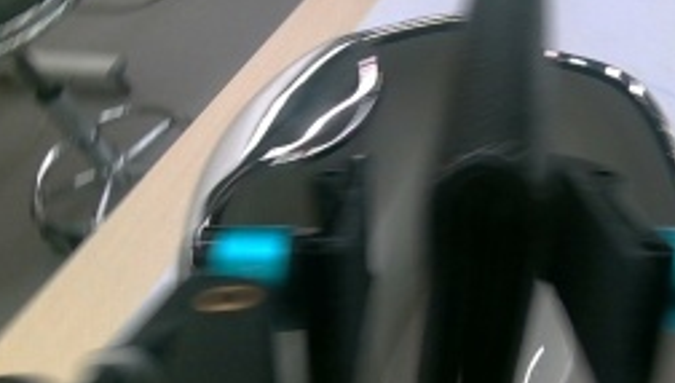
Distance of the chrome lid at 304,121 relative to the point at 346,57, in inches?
0.8in.
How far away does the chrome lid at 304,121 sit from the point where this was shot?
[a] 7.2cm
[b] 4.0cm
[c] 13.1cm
[c]
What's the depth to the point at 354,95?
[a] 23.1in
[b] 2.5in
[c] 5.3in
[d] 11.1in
[c]
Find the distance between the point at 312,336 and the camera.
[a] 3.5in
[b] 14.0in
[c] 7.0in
[a]
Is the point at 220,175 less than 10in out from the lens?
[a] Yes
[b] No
[a]
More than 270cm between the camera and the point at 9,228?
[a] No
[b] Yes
[a]
